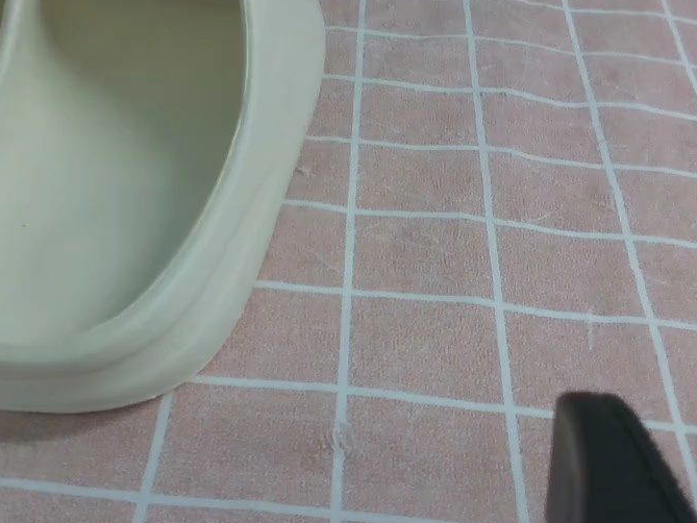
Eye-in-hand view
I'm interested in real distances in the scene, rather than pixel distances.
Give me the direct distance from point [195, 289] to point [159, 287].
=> 1.0 centimetres
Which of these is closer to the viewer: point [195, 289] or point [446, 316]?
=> point [195, 289]
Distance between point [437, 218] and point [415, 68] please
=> 10.2 centimetres
